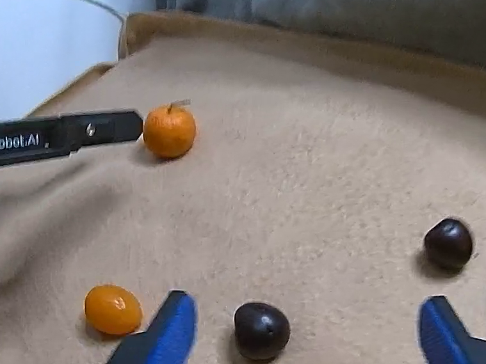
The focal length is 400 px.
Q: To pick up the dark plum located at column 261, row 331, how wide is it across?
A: ~22 mm.
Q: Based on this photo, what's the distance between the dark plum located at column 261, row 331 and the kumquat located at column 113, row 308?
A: ~72 mm.
